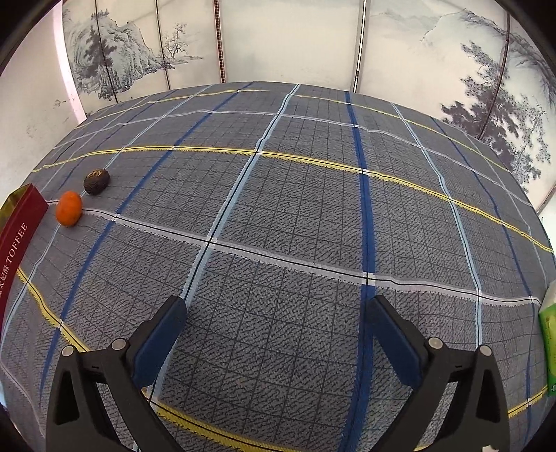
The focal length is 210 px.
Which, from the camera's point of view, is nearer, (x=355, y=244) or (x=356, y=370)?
(x=356, y=370)

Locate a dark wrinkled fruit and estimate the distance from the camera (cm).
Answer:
(96, 182), 16.6 cm

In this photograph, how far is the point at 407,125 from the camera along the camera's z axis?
27.5 centimetres

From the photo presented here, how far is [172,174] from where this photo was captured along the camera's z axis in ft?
0.61

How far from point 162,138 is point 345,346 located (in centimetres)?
30.0

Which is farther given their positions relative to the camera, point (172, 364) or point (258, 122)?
point (258, 122)

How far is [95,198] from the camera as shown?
0.561ft

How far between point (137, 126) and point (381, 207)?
0.39 m

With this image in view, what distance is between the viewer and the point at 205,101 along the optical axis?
315 millimetres

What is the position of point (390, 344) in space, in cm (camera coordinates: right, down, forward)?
(5.0, 4.7, 7.6)

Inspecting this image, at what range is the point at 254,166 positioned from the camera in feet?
0.61

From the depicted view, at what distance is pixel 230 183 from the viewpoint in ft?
0.57

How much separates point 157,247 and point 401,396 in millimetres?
181

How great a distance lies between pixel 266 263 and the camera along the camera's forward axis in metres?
0.13

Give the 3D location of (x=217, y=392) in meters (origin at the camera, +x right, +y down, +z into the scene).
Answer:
(-0.030, 0.078, 0.084)

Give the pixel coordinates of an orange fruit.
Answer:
(68, 208)

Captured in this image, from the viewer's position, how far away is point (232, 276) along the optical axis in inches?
4.85

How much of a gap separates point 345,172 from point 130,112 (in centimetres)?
49.0

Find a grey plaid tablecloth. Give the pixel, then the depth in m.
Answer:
(295, 216), 0.151 m

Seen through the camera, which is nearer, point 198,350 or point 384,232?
point 198,350
